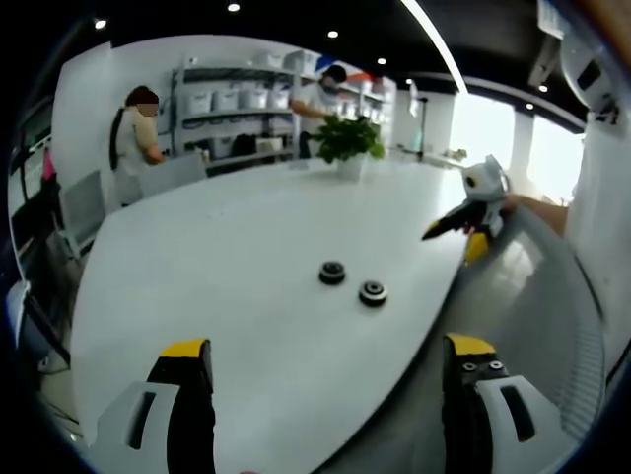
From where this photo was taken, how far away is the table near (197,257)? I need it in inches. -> 15.1 in
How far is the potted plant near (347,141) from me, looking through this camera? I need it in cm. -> 85.9 cm
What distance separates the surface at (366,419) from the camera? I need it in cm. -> 15.3 cm
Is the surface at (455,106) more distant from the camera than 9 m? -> No
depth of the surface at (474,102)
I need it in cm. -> 315.0 cm
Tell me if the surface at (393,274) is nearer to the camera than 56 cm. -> Yes
